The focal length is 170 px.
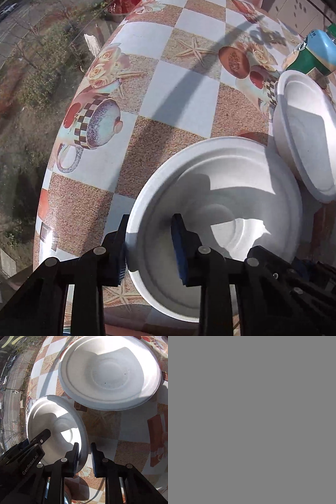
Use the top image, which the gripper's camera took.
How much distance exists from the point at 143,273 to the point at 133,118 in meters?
0.13

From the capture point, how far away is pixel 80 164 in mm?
136

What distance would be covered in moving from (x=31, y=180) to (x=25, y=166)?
4.74 inches

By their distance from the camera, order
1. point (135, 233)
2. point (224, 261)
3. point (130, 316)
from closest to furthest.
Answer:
1. point (224, 261)
2. point (135, 233)
3. point (130, 316)

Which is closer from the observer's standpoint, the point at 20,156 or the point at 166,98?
the point at 166,98

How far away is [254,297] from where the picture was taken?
0.04 m

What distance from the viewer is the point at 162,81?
150mm

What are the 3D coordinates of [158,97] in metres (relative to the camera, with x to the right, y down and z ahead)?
(-0.008, -0.067, 0.148)

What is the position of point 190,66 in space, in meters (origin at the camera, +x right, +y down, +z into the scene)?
(0.027, -0.110, 0.155)

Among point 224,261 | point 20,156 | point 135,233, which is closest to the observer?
point 224,261

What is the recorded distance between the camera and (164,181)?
93 mm

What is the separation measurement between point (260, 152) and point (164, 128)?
0.276 ft

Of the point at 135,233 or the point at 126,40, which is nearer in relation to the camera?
the point at 135,233

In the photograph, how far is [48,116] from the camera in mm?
857

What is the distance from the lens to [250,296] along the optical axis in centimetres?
4.8

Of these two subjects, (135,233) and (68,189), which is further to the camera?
(68,189)

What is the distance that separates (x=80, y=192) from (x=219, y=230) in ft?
0.41

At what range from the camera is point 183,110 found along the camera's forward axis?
5.86 inches

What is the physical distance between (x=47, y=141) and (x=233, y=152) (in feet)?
3.62

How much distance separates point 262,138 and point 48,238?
0.803ft

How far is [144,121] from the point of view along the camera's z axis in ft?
0.47

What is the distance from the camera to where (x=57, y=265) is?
5.8 centimetres

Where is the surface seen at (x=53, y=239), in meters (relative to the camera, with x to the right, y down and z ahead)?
(-0.114, 0.071, 0.125)
